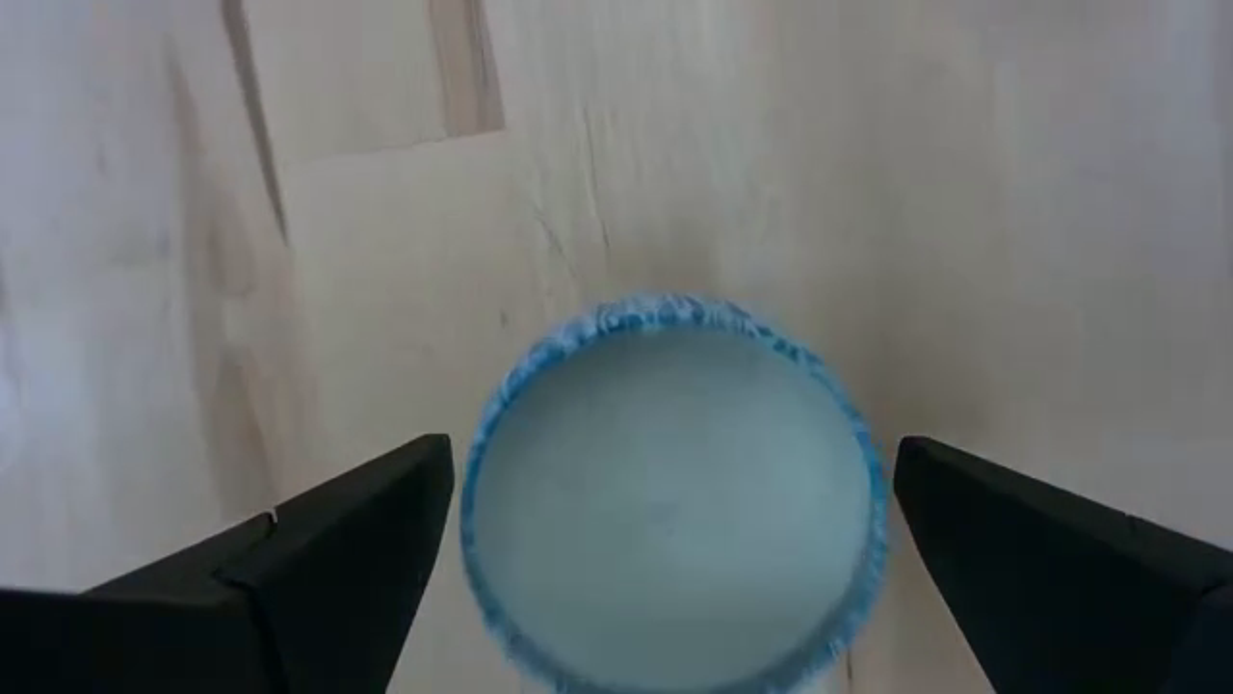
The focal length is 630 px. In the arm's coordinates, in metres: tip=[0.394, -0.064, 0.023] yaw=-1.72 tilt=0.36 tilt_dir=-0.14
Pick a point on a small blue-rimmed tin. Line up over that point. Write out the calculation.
Small blue-rimmed tin: pixel (819, 652)
Going straight down, the gripper lands at: (680, 460)
Error right in the image ~ 0.015 m
Error up in the image ~ -0.020 m
Image right, in the arm's axes = (cos(yaw), sin(yaw)) = (cos(-1.72), sin(-1.72)) = (-0.149, -0.989)
Image up, in the arm's axes = (-sin(yaw), cos(yaw)) = (0.989, -0.149)
Move = error right * image right + error up * image up = 0.015 * (-0.149, -0.989) + (-0.020) * (0.989, -0.149) = (-0.022, -0.012) m
Goal = tip + move = (0.394, -0.064) + (-0.022, -0.012) = (0.372, -0.076) m
Distance to move = sqrt((-0.022)**2 + (-0.012)**2) = 0.025 m
Already lined up (within 0.02 m)? 0.025 >= 0.02, so no
